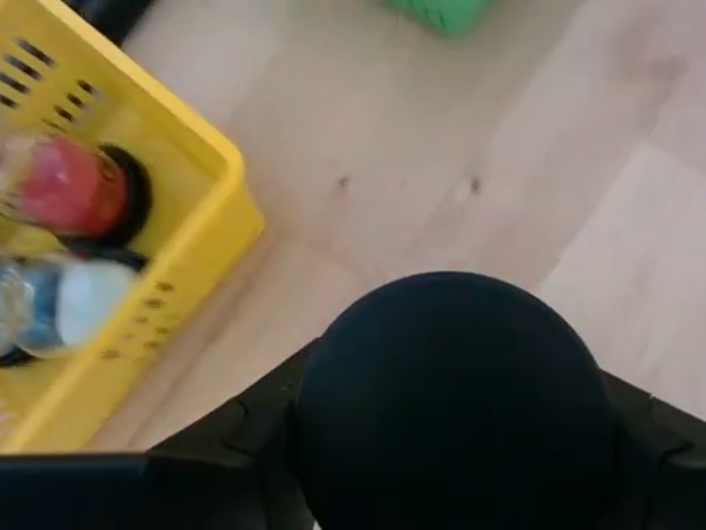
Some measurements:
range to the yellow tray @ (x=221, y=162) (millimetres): 149
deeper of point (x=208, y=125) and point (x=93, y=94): point (x=93, y=94)
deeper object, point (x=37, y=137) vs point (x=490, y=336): point (x=37, y=137)
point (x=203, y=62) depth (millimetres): 206
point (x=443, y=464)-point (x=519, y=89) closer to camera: point (x=443, y=464)
